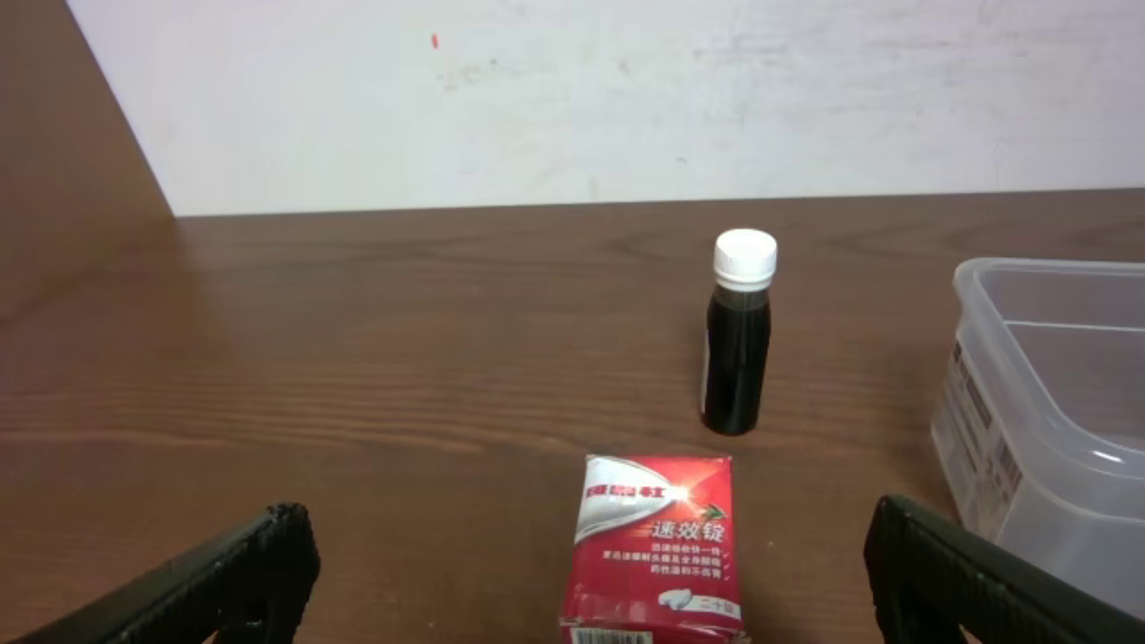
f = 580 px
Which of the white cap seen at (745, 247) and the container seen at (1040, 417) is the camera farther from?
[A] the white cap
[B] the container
[A] the white cap
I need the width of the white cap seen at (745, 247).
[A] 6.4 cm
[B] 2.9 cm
[B] 2.9 cm
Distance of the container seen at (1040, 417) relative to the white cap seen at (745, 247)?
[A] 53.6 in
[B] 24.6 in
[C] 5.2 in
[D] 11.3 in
[C] 5.2 in
